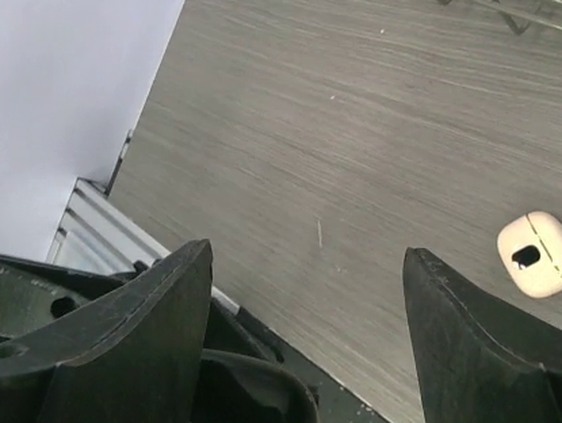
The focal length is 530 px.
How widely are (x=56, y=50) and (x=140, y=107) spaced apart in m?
0.11

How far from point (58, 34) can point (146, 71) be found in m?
0.13

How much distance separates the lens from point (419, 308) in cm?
12.3

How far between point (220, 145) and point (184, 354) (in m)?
0.45

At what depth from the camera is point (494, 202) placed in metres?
0.37

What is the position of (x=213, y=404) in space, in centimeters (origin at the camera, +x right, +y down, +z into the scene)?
(-1.8, 5.1, 14.3)

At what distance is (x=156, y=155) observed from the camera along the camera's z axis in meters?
0.63

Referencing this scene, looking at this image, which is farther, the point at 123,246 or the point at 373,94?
the point at 123,246

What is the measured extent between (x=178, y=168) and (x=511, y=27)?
37.3 cm

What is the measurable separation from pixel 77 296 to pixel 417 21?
36.6cm

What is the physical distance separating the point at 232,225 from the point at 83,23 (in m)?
0.32

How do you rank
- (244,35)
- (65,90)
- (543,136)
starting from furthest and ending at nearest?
(65,90) → (244,35) → (543,136)

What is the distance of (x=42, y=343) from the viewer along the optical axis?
81 millimetres

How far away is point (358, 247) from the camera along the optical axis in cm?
44.1

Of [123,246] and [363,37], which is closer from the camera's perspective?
[363,37]

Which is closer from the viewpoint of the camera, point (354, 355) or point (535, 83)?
point (535, 83)

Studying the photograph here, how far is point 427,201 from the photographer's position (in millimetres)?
407

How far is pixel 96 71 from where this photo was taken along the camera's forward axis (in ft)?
2.23

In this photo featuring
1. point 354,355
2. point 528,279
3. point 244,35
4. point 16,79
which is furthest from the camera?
point 16,79

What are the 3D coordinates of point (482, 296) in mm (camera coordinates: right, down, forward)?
(39, 16, 101)

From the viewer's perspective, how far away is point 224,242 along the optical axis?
1.770 ft

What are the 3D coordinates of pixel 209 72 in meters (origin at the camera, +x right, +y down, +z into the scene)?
(-0.079, -0.154, 0.589)

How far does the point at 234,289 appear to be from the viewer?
0.52 m
